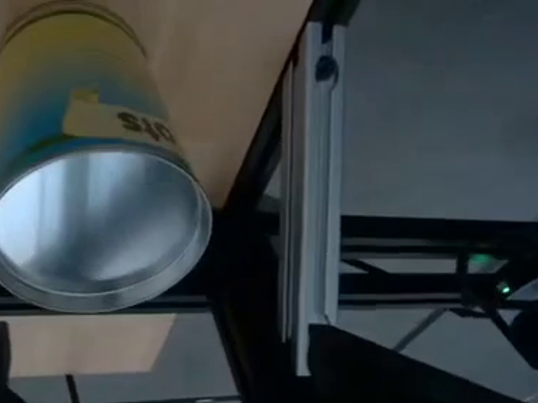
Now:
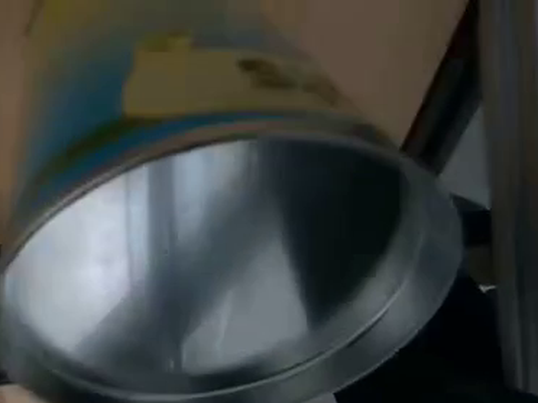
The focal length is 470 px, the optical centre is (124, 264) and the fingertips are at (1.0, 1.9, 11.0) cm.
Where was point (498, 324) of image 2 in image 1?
[279, 280]
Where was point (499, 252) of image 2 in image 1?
[283, 239]
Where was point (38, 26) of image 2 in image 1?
[5, 54]
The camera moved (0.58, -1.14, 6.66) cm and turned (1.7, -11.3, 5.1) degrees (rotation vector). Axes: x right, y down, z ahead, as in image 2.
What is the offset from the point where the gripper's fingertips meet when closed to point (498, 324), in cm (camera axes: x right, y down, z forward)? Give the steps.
In image 1: (279, 280)
Lens distortion: small
With the camera's turn undone = (279, 280) rotated by (-1.7, 11.3, -5.1) degrees = (392, 277)
Shift in x = 392 - 498 = -106 px
Pixels from centre = 392 - 124 = 268 px
Depth = (focal length × move right - pixels from centre × move ahead) / shift = (470 × 0.58 - 268 × 6.66) / (-106) = (272.6 - 1784.88) / (-106) = -1512.28 / (-106) = 14.3 cm
Right of the camera = (x - centre x) × depth / focal length = (498 - 124) × 14.3 / 470 = 11.4 cm
Down from the camera = (y - centre y) × depth / focal length = (324 - 264) × 14.3 / 470 = 1.8 cm
From the fingertips = (right, down, depth) - fingertips = (11.4, 1.8, 14.3) - (1.0, 1.9, 11.0) = (10.4, -0.1, 3.3) cm
Is that point where the fingertips would close? no
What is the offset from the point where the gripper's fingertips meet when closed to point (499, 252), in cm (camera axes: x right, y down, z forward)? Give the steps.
In image 1: (283, 239)
Lens distortion: small
With the camera's turn undone = (283, 239) rotated by (-1.7, 11.3, -5.1) degrees = (392, 232)
Shift in x = 392 - 499 = -107 px
Pixels from centre = 392 - 124 = 268 px
Depth = (focal length × move right - pixels from centre × move ahead) / shift = (470 × 0.58 - 268 × 6.66) / (-107) = (272.6 - 1784.88) / (-107) = -1512.28 / (-107) = 14.1 cm
Right of the camera ≈ 11.4 cm
Down from the camera ≈ -0.4 cm
From the fingertips = (right, down, depth) - fingertips = (11.4, -0.4, 14.1) - (1.0, 1.9, 11.0) = (10.4, -2.3, 3.1) cm
Is that point where the fingertips would close? no
